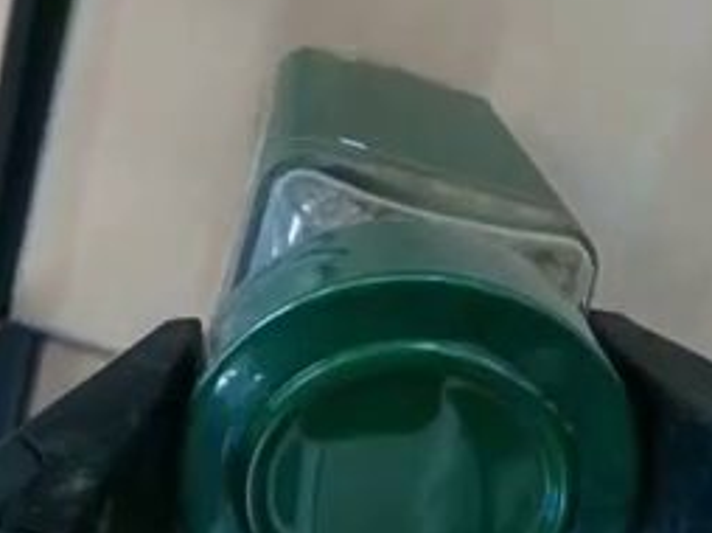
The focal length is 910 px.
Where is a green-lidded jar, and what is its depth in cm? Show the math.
Pixel: (413, 427)
Edge pixels: (215, 326), (631, 430)
Apparent size = √((631 − 215)² + (430 − 326)²) = 429 px
True size ≈ 3.9 cm
Distance = focal length × true size / apparent size = 910 × 3.9 / 429 = 8.3 cm
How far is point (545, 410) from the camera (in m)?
0.080
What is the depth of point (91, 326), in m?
0.216
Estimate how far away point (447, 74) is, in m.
0.187
